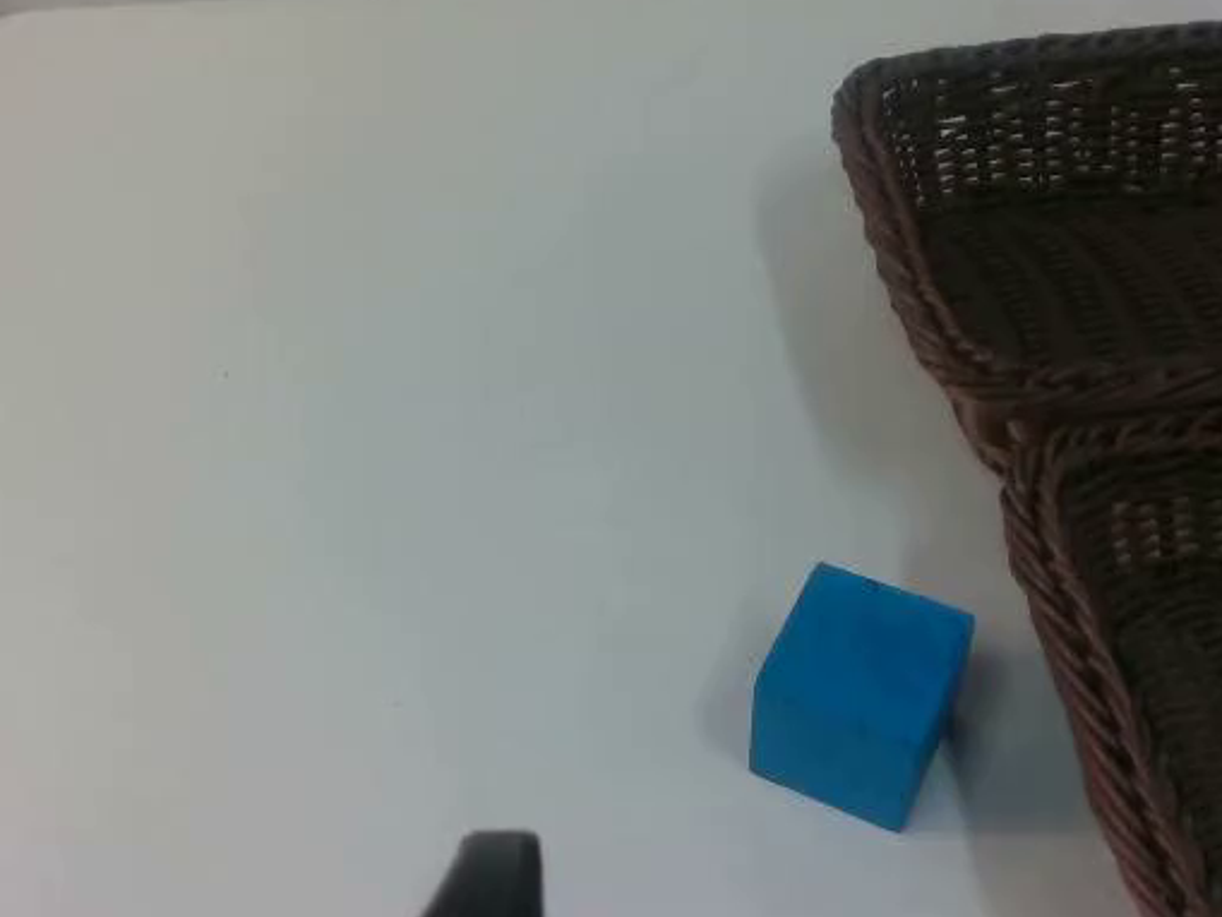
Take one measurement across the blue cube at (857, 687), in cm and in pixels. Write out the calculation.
Physical span ≈ 6.7 cm
Endpoints: (812, 797), (899, 589)
Apparent span = √((899 − 812)² + (797 − 589)²) = 225 px
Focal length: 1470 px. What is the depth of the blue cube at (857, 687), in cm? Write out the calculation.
Distance from the camera = focal length × physical span ÷ apparent span = 1470 × 6.7 ÷ 225 = 43.8 cm
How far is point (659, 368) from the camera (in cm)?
56.5
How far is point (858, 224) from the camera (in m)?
0.615
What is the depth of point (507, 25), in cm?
72.6
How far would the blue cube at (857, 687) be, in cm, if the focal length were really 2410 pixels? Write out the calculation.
Distance from the camera = focal length × physical span ÷ apparent span = 2410 × 6.7 ÷ 225 = 71.8 cm
